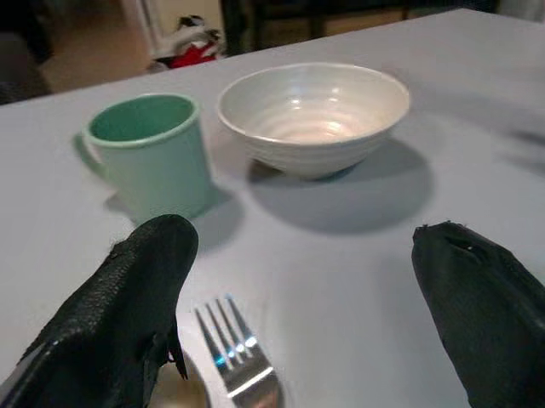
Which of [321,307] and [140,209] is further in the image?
[140,209]

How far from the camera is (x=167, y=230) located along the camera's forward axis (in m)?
0.08

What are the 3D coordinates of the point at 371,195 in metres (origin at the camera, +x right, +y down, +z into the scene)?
(0.079, -0.007, 0.284)

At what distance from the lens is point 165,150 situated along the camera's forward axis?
0.766ft

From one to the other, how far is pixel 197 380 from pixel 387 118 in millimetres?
247

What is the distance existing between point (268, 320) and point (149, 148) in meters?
0.13

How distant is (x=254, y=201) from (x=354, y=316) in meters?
0.13

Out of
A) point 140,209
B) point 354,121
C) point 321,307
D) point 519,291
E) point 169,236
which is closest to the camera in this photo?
point 519,291

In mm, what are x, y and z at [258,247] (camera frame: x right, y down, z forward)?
(-12, 31, 250)

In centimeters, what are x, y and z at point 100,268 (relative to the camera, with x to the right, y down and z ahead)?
(-3.9, 1.4, 7.6)

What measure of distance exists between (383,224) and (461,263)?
0.19 metres

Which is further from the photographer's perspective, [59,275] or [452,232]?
[59,275]

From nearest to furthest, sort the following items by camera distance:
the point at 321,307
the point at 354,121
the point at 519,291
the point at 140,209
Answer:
the point at 519,291, the point at 321,307, the point at 140,209, the point at 354,121

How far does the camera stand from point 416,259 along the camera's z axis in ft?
0.31

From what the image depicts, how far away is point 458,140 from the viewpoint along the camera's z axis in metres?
0.34

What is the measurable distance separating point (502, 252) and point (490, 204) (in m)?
0.23

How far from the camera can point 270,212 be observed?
0.910ft

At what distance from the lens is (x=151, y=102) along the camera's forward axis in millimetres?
284

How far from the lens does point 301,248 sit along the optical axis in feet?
0.81

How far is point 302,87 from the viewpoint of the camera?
0.36 metres

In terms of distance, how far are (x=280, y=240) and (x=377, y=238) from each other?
7.0 centimetres

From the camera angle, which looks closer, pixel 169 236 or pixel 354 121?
pixel 169 236

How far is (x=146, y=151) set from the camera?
0.23 meters
